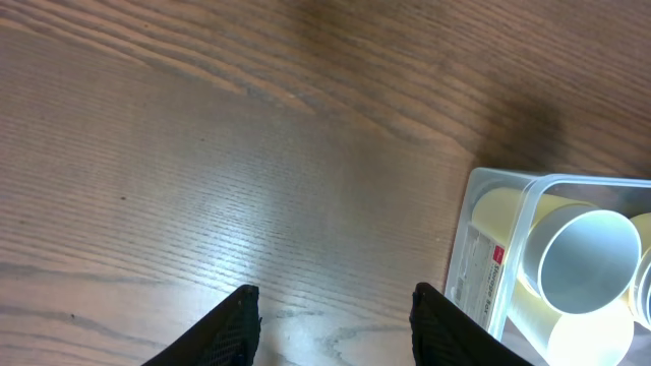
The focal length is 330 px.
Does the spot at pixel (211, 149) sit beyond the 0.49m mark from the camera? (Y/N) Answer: N
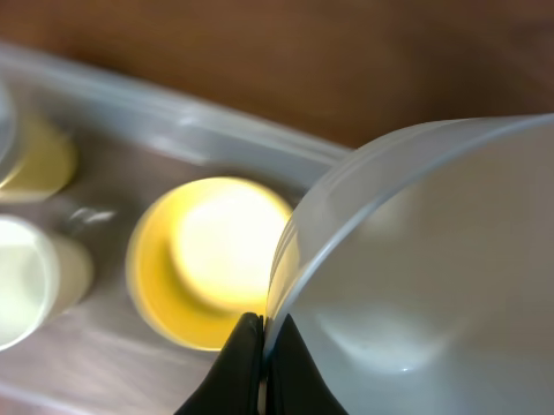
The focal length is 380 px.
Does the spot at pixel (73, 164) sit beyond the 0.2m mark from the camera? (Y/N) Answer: Y
